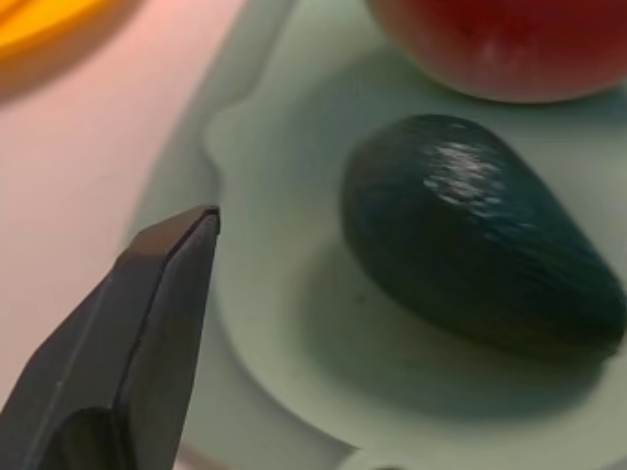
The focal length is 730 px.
> How far is the avocado located at <485, 235> located from point <47, 435>?
0.114 metres
> What's the depth to point <337, 293>?
0.218 metres
> For this image, determine the depth of point <590, 267>.
0.174 metres
